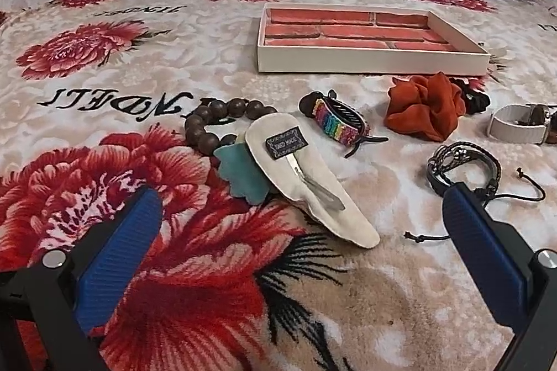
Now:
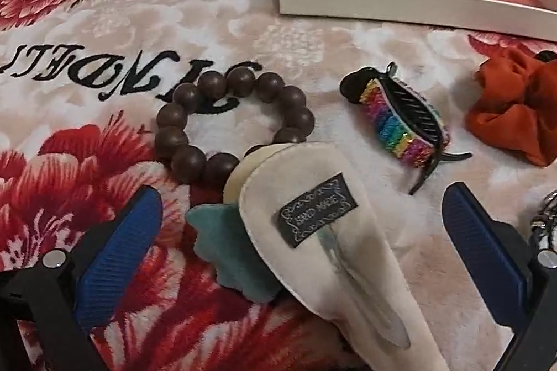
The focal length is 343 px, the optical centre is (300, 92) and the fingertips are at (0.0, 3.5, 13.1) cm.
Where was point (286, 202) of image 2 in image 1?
[269, 136]
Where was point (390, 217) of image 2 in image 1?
[334, 166]
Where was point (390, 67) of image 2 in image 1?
[331, 92]
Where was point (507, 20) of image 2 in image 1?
[424, 64]
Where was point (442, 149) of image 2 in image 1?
[365, 134]
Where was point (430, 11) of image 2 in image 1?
[364, 63]
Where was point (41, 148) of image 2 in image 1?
[101, 142]
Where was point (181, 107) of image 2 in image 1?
[200, 118]
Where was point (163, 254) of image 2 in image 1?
[195, 187]
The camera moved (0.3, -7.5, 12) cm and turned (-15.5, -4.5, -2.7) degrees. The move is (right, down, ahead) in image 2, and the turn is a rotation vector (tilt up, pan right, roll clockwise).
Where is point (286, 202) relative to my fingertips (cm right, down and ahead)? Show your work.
In image 1: (269, 136)
Lens distortion: small
With the camera's turn undone = (269, 136) rotated by (15.5, 4.5, 2.7) degrees = (296, 42)
Shift in y = 42 - 202 = -160 px
Pixels from centre = 42 - 92 = -50 px
Depth = (focal length * move down - pixels from centre * move ahead) / shift = (343 * (-7.5) - (-50) * 12) / (-160) = (-2572.5 - (-600)) / (-160) = -1972.5 / (-160) = 12.3 cm
Right of the camera ≈ -0.5 cm
Down from the camera ≈ 4.1 cm
From the fingertips = (right, down, depth) - fingertips = (-0.5, 4.1, 12.3) - (0.0, 3.5, 13.1) = (-0.5, 0.6, -0.8) cm
Is that point where the fingertips would close? yes
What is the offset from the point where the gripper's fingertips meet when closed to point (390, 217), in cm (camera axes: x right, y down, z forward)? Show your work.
In image 1: (334, 166)
Lens distortion: large, but it mostly cancels out here
With the camera's turn undone = (334, 166) rotated by (15.5, 4.5, 2.7) degrees = (359, 74)
Shift in y = 74 - 217 = -143 px
Pixels from centre = 74 - 92 = -18 px
Depth = (focal length * move down - pixels from centre * move ahead) / shift = (343 * (-7.5) - (-18) * 12) / (-143) = (-2572.5 - (-216)) / (-143) = -2356.5 / (-143) = 16.5 cm
Right of the camera ≈ 4.6 cm
Down from the camera ≈ 6.5 cm
From the fingertips = (right, down, depth) - fingertips = (4.6, 6.5, 16.5) - (0.0, 3.5, 13.1) = (4.6, 3.0, 3.4) cm
Is that point where the fingertips would close? no
